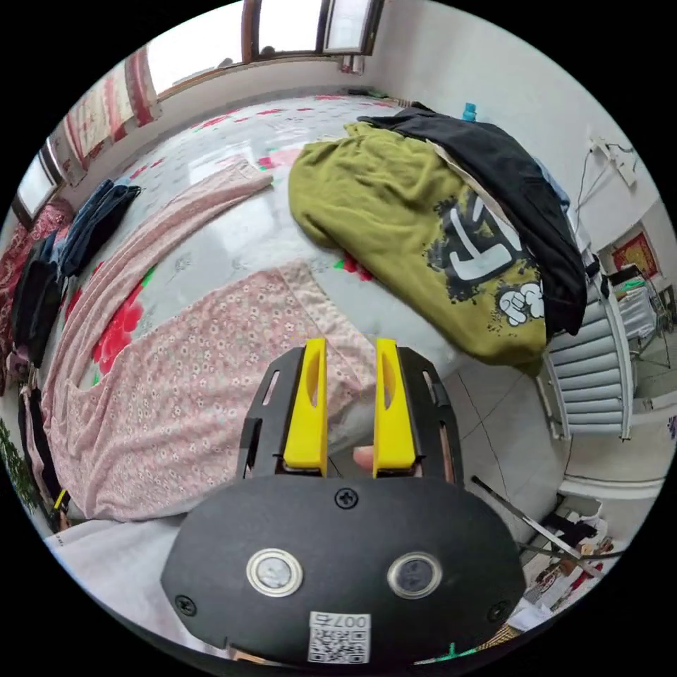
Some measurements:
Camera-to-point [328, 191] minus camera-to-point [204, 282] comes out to 0.04m.
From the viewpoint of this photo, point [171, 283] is 0.24m away.
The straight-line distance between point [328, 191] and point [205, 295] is 0.27m.
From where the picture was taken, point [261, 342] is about 0.22m away.
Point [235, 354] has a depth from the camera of 0.21m.
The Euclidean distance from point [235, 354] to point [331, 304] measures 0.13m.
